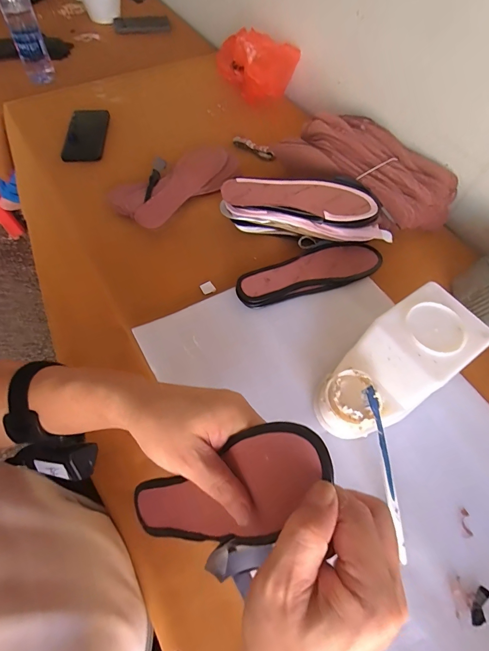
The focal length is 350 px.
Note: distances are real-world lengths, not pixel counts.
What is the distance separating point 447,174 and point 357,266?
239 millimetres

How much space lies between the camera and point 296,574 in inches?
7.40

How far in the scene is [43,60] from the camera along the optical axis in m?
0.815

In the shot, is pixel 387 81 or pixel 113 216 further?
pixel 387 81

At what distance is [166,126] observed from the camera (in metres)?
0.813

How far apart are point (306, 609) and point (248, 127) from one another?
2.999 ft

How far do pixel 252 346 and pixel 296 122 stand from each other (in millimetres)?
621

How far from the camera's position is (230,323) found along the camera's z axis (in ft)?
1.722

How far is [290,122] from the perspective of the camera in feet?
2.772

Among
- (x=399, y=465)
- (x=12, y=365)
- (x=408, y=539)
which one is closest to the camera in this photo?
(x=12, y=365)

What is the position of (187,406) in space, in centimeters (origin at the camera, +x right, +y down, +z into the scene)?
(-4.4, 6.3, 27.3)

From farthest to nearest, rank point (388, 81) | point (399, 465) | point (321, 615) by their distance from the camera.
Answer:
point (388, 81), point (399, 465), point (321, 615)

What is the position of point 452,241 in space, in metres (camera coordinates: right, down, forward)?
(0.372, -0.150, 0.627)

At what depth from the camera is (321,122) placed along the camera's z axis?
0.640 meters

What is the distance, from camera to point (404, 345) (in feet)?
1.280

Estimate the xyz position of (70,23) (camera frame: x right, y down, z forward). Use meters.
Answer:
(-0.473, -0.822, 0.953)

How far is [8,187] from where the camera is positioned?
4.110 feet

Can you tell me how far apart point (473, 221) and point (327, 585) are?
628mm

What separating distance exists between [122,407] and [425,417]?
15.28 inches

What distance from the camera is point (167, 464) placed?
0.267 metres

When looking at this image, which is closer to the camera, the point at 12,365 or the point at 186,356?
the point at 12,365

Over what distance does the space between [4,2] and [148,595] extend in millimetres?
1088

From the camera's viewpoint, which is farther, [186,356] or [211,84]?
[211,84]
